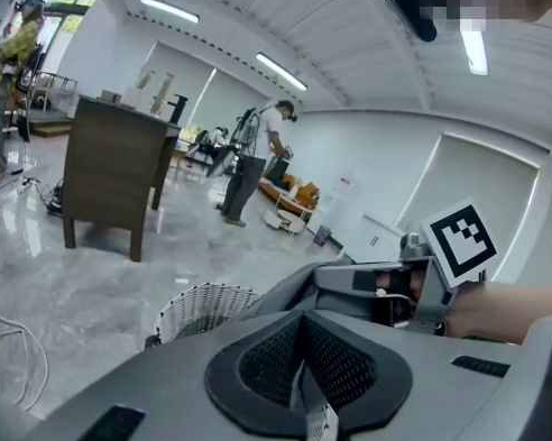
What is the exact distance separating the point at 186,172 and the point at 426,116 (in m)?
4.50

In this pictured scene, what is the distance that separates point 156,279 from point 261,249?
1.00 metres

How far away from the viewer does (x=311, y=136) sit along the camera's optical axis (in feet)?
13.83

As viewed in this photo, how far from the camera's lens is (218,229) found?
165.7cm

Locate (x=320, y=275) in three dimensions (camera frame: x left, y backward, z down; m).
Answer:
(-0.049, -0.180, 0.062)

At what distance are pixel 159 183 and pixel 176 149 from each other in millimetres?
1204

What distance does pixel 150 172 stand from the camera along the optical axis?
71.6cm

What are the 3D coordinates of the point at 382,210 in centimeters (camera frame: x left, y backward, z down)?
(-171.2, -243.6, -17.8)

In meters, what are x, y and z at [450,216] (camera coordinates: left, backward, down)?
(-0.150, -0.103, -0.006)

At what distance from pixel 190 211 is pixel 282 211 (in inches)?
55.04

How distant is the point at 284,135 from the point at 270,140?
11.896ft

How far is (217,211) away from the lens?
2.06 metres

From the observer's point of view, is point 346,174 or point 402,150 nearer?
point 402,150

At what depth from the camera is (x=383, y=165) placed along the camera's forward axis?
100.05 inches

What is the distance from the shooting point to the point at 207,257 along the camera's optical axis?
1.20 m

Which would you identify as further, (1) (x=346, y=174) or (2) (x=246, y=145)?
(1) (x=346, y=174)

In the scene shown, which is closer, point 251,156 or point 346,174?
point 251,156

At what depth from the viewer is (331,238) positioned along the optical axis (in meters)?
3.12

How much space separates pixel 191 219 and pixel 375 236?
6.932 feet

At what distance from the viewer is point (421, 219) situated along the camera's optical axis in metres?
1.94

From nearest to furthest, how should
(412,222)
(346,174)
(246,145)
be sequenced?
(246,145), (412,222), (346,174)

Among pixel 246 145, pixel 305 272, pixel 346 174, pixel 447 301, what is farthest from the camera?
pixel 346 174

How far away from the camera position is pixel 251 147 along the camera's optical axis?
5.658 feet
